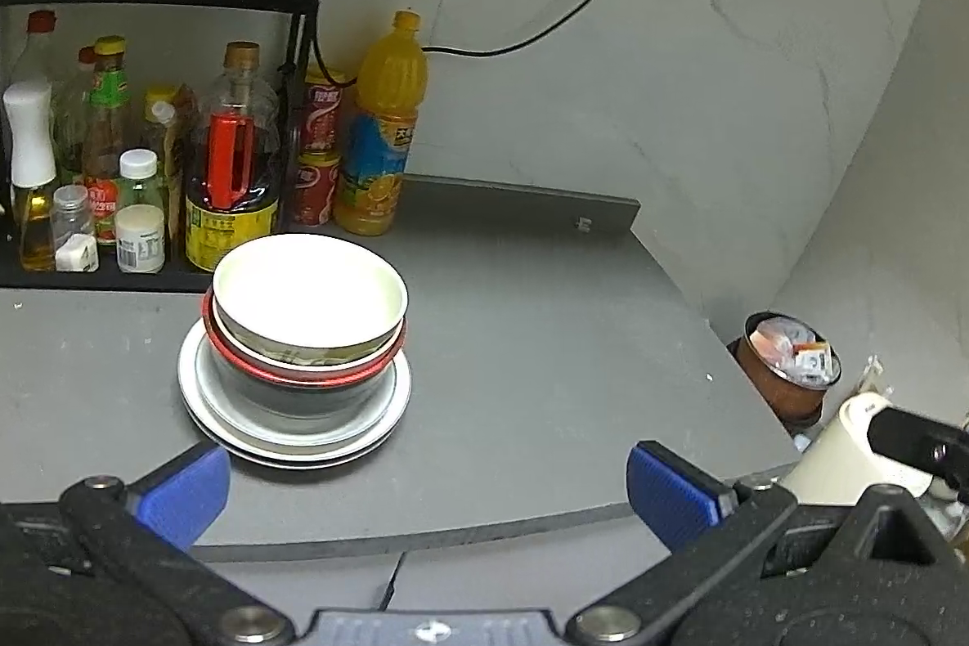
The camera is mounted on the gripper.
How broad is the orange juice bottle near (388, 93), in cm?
6.8 cm
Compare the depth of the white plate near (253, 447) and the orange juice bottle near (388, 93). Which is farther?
the orange juice bottle
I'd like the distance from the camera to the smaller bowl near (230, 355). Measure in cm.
41.5 cm
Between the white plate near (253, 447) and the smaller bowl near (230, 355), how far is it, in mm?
75 mm
